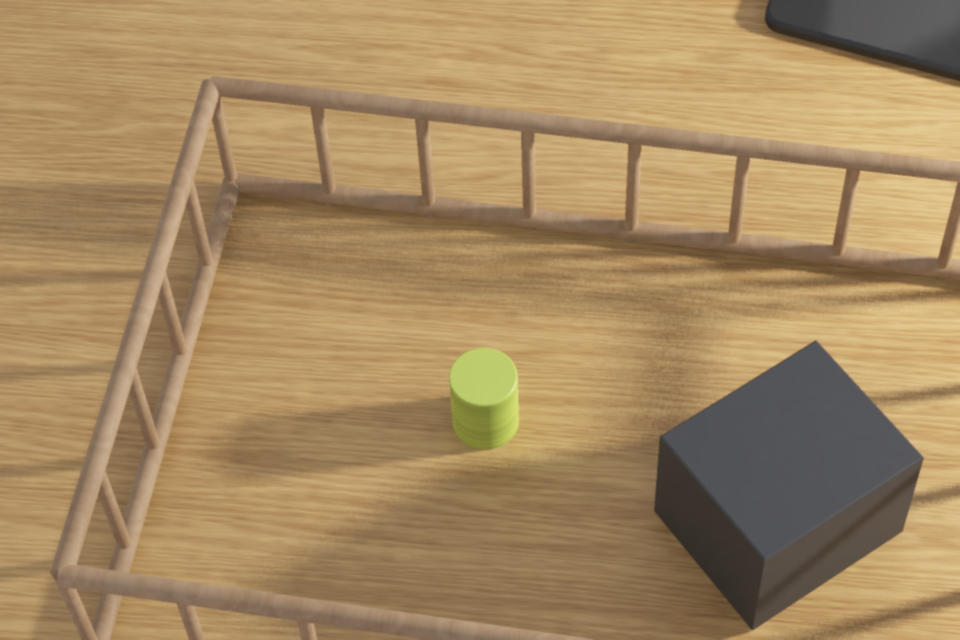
Q: For a two-finger grasp, how wide is the cylinder? A rough figure will do. Spell it out.
A: Three centimetres
Q: Give me the width of the box, please. A rough figure will do. Spell it out.
A: Ten centimetres
Q: Okay, and how long is the cylinder? A rough figure will do. Spell it out.
A: Five centimetres
Q: How far from the box at pixel [785, 483] is the cylinder at pixel [484, 398]? A rough figure will do. Spell it out.
A: Fourteen centimetres
